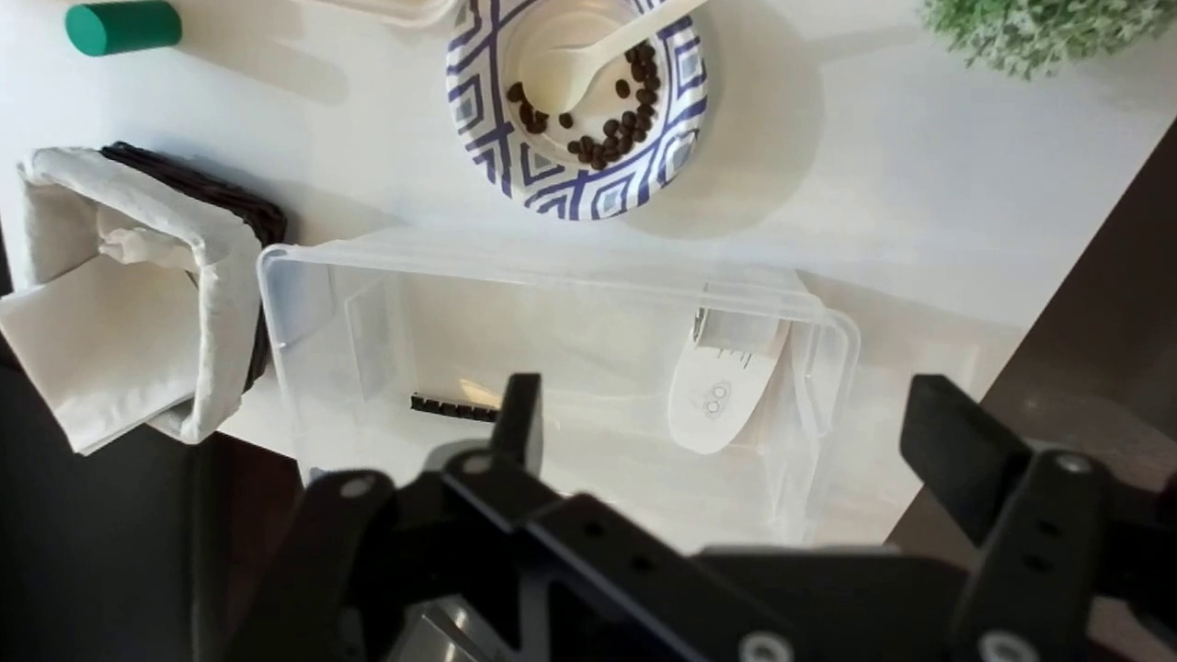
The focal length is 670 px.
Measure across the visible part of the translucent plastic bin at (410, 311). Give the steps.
True size ≈ 33.3 cm
Edge pixels: (274, 351), (832, 422)
Apparent size = √((832 - 274)² + (422 - 351)²) = 562 px
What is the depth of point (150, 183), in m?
0.456
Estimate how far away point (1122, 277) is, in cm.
103.7
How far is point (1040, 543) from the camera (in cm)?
8.8
